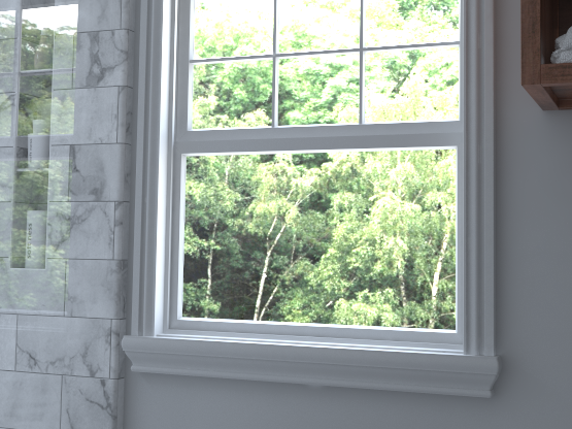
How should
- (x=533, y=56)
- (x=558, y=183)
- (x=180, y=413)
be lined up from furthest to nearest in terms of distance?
(x=180, y=413) > (x=558, y=183) > (x=533, y=56)

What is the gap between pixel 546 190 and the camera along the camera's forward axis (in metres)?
2.14

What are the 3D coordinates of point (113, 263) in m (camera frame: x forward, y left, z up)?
(2.54, 0.48, -0.13)

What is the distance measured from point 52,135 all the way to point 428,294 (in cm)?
967

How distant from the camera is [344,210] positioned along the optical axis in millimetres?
14860

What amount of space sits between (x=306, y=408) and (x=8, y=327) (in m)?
2.89

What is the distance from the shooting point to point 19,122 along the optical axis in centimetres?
548

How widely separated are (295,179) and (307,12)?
302cm

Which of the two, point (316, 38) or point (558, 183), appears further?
point (316, 38)

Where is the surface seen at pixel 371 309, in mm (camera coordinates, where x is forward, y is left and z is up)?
(14469, -1350, -1499)

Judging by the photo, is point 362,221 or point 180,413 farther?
point 362,221

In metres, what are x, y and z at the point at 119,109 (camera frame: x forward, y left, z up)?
(2.56, 0.47, 0.29)

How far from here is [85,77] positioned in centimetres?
590

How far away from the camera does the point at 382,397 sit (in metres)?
2.28

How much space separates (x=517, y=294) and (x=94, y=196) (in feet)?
12.6

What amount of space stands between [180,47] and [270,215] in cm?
1239

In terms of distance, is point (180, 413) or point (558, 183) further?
point (180, 413)

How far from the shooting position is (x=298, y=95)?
15.5 metres

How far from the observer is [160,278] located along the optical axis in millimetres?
2529

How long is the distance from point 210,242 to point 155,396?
41.0ft

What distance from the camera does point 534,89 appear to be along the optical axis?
73.4 inches

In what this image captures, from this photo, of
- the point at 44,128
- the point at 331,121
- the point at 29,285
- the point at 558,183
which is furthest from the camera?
the point at 331,121

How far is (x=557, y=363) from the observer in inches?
83.4
